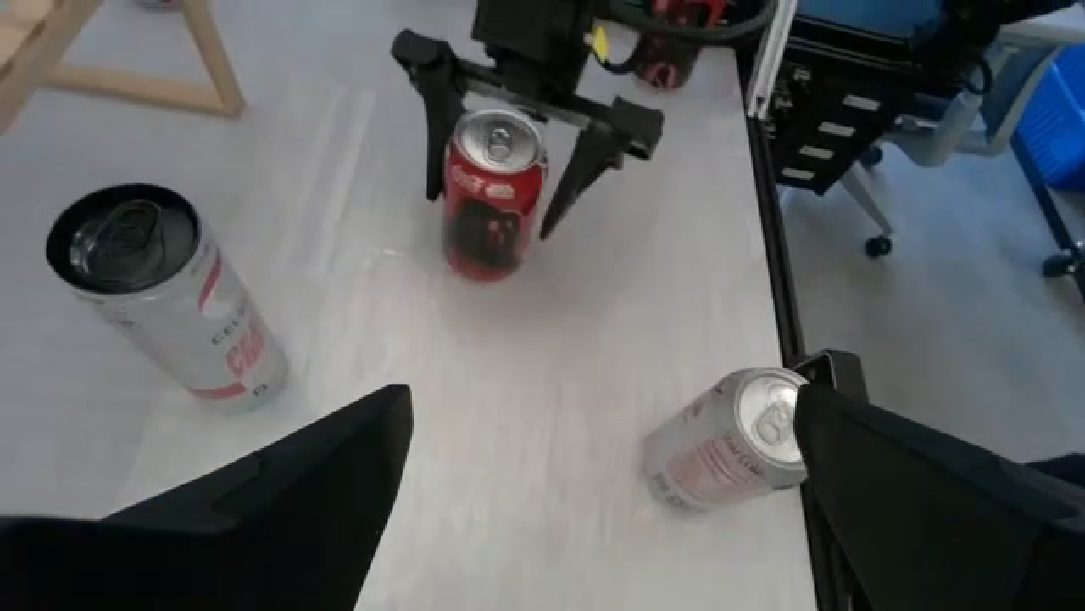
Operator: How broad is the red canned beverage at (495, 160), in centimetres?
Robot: Around 6.0 cm, I'd say.
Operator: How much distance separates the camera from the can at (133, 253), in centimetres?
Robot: The camera is 22.2 cm from the can at (133, 253).
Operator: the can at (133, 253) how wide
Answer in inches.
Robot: Probably around 2.2 in.
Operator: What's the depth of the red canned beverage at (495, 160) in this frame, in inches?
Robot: The depth is 12.7 in.
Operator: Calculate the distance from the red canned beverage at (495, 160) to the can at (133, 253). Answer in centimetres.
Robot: Around 18.3 cm.
